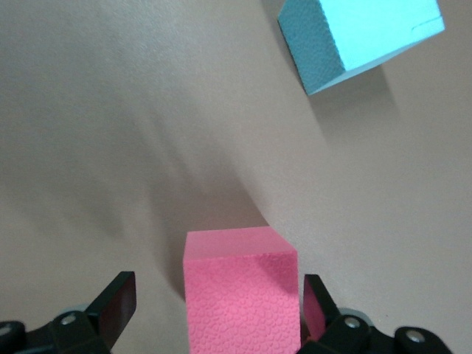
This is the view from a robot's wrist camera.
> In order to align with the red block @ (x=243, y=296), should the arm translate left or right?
right
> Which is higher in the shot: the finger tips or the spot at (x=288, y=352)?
the finger tips
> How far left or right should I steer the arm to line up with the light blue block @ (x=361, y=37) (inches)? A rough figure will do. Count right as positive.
+3
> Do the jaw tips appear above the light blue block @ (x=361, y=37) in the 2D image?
no
